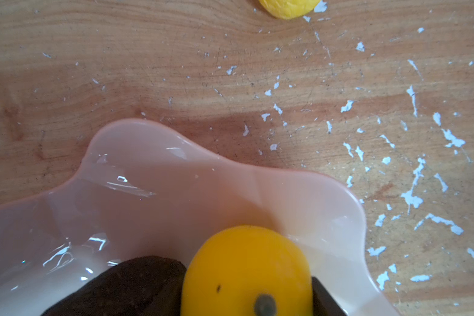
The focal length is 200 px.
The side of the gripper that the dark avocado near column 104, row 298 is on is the left.
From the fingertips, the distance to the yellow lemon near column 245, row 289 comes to 3 centimeters.
